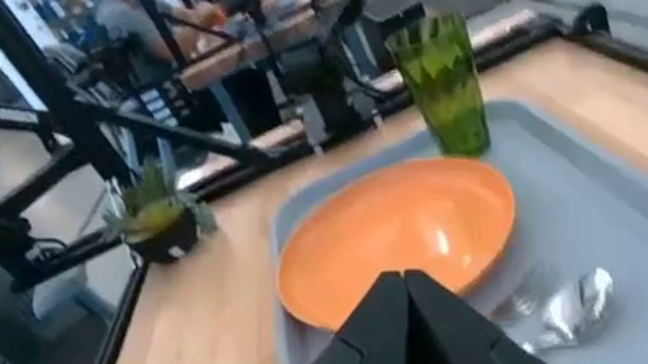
Q: Which object lies further away from the lens, the surface at (391, 358) or the surface at (478, 256)?
A: surface at (478, 256)
Q: Estimate the extra distance from the camera to the surface at (347, 146) compared with the surface at (567, 316). Measure in centimeters. Digits only.
A: 42.6
Q: Say the depth of the surface at (81, 327). Measure in centimeters. Digits only.
A: 111.9
